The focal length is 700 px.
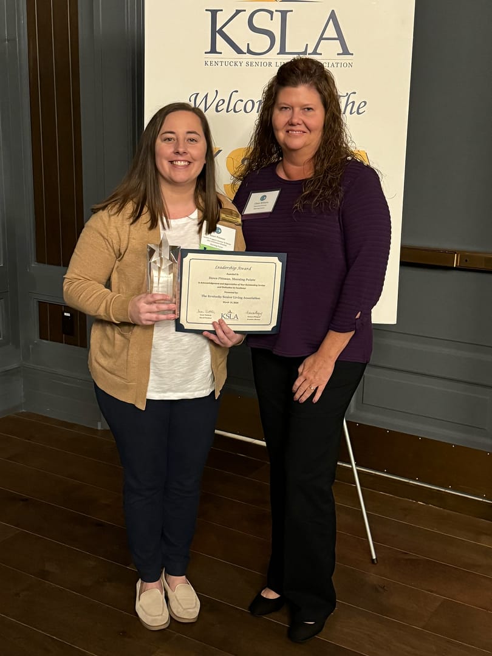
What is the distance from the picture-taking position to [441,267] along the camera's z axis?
2.85 metres

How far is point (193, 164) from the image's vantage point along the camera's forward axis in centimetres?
183

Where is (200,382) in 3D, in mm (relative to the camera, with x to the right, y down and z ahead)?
(-125, 152, 1947)

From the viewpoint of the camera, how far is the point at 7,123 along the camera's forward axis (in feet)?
11.8

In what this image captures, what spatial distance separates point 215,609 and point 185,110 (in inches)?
58.5

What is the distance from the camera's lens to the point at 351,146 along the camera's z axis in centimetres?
239

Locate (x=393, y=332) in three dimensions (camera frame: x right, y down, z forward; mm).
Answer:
(632, 19, 3002)

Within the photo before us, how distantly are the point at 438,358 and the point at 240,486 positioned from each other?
39.3 inches

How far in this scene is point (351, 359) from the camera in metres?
1.87

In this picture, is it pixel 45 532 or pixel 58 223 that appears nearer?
pixel 45 532

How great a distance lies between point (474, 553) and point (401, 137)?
4.93ft

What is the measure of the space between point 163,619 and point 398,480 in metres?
1.35

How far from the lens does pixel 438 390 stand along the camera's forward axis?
9.64ft

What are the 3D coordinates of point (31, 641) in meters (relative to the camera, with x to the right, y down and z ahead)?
(-0.62, 0.90, 2.02)

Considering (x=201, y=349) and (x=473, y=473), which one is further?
(x=473, y=473)

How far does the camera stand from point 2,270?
12.3 ft

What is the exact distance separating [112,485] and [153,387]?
4.11 ft

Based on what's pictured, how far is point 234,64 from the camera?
97.9 inches

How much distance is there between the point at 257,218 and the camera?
6.19ft

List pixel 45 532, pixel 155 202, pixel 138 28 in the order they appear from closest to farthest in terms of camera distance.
pixel 155 202, pixel 45 532, pixel 138 28

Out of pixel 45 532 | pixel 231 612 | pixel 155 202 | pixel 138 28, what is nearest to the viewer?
pixel 155 202

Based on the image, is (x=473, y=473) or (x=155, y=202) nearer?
(x=155, y=202)

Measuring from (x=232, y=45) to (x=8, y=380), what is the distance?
2.24 m
